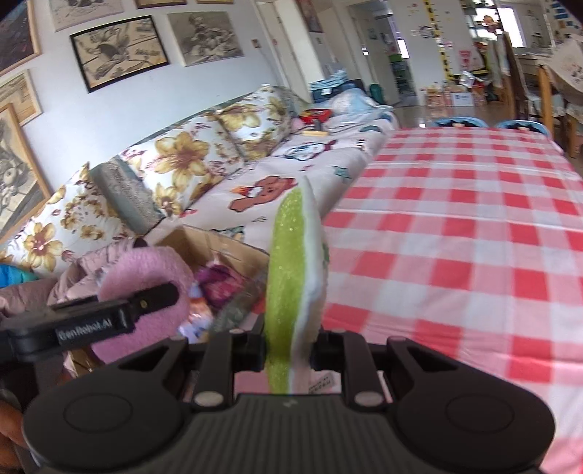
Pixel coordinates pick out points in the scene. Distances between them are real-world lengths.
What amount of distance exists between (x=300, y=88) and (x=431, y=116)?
1.705 metres

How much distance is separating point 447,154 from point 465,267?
1.417 ft

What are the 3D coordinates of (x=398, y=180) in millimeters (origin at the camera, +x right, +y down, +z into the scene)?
(232, -162, 536)

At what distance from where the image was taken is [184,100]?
130.0 cm

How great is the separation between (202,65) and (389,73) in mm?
3879

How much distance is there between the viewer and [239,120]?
126.7 centimetres

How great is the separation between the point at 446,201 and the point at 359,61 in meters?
4.082

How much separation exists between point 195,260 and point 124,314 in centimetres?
37.8

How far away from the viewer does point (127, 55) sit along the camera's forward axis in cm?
93.2

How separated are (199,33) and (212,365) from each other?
1962 millimetres

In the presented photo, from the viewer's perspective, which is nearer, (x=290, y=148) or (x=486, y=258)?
(x=486, y=258)

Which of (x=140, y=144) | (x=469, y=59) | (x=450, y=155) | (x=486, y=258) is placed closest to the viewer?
(x=486, y=258)

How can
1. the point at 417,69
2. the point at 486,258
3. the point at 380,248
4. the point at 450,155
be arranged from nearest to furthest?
the point at 486,258 < the point at 380,248 < the point at 450,155 < the point at 417,69

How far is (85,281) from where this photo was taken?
49.2 cm

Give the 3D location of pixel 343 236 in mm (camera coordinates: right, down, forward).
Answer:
(87, -33, 439)

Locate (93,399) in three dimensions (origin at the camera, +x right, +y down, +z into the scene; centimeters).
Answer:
(-4.7, 3.4, 4.5)

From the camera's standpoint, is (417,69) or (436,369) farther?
(417,69)

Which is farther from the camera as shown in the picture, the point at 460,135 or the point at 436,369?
the point at 460,135

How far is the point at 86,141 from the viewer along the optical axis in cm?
89.3

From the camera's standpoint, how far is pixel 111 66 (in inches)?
34.80

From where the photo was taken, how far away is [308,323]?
0.304 ft

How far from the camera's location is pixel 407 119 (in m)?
2.942

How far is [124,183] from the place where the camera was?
978 millimetres
